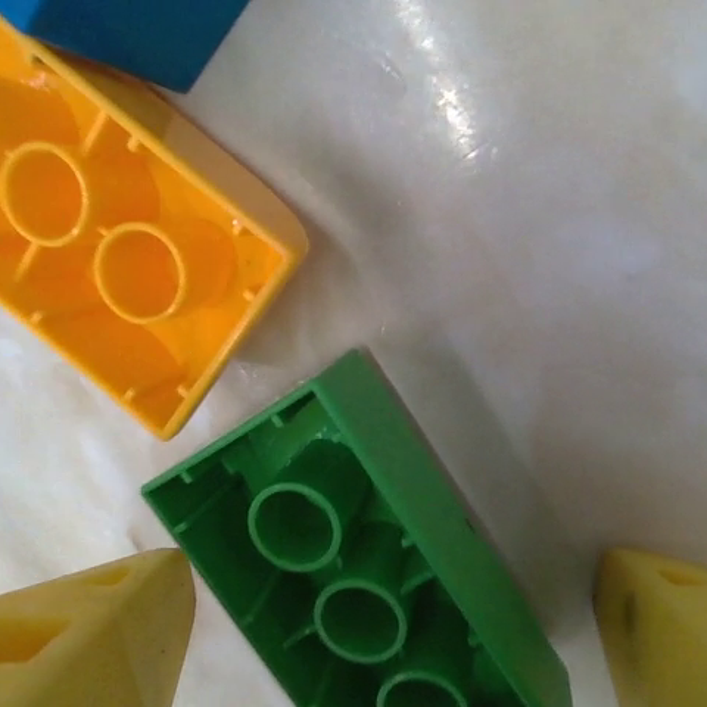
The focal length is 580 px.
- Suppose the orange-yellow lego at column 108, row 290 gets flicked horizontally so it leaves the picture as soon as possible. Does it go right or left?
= left
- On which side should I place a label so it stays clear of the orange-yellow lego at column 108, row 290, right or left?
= right
